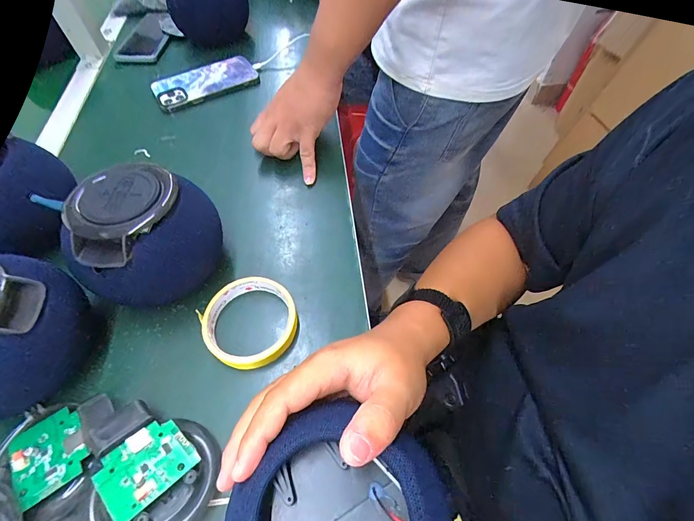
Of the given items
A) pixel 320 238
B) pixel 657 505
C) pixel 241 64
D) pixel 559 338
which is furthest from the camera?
pixel 241 64

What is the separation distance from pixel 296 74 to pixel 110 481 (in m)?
0.405

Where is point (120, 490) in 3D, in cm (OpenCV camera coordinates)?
(-16.1, 16.4, 24.7)

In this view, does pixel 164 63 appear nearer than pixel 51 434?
No

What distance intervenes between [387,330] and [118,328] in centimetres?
26.7

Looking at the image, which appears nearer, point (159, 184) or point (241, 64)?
point (159, 184)

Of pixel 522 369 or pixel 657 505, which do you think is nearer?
pixel 657 505

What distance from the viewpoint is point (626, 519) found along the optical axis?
0.214 metres

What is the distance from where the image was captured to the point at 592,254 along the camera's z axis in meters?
0.266

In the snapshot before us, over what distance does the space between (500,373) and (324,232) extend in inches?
9.52

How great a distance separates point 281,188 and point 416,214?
1.365ft

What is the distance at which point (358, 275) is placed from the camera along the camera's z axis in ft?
1.237

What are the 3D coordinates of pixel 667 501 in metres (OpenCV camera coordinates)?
(0.182, 0.136, 0.196)

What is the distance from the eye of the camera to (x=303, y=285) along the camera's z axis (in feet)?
1.228

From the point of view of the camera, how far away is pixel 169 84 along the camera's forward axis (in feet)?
1.754

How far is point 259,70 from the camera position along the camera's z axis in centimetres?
58.4

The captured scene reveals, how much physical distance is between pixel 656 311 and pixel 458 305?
0.469 feet

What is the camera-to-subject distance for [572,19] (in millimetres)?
530

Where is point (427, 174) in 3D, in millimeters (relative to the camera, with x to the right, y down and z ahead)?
(160, -170, 685)

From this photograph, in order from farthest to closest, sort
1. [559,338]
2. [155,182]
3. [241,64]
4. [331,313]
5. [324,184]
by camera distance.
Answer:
[241,64]
[324,184]
[331,313]
[155,182]
[559,338]

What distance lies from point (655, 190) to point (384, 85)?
45.8cm

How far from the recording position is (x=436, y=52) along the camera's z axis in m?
0.476

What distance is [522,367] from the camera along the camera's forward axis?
1.044ft
